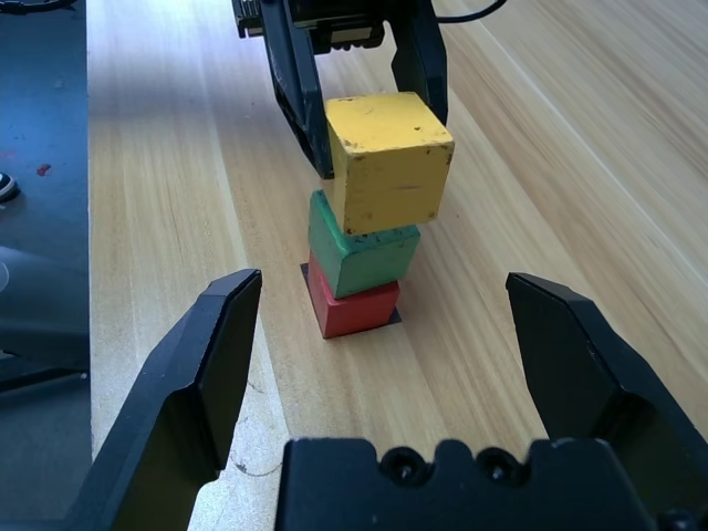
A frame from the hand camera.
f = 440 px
Estimate the distance between the camera and the yellow block at pixel column 389, row 162.
(A) 0.045m
(B) 0.152m
(C) 0.083m
(B) 0.152m
Along the viewing direction, how far away is pixel column 497, row 54?
(A) 1.250m
(B) 0.451m
(C) 0.751m
(D) 2.081m
(B) 0.451m
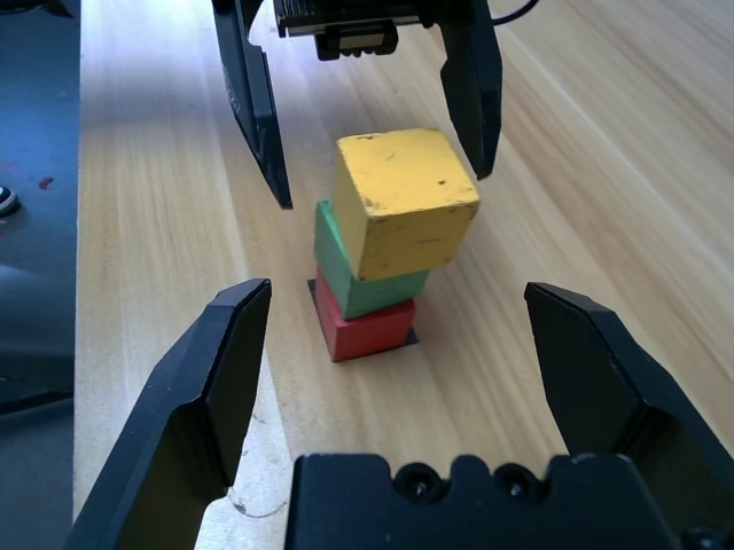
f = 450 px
Estimate the distance between the camera and the yellow block at pixel column 408, row 195.
(A) 0.147m
(B) 0.075m
(C) 0.039m
(A) 0.147m
Along the viewing direction, how far away is the green block at pixel column 375, row 296?
(A) 0.200m
(B) 0.375m
(C) 0.705m
(D) 1.324m
(A) 0.200m
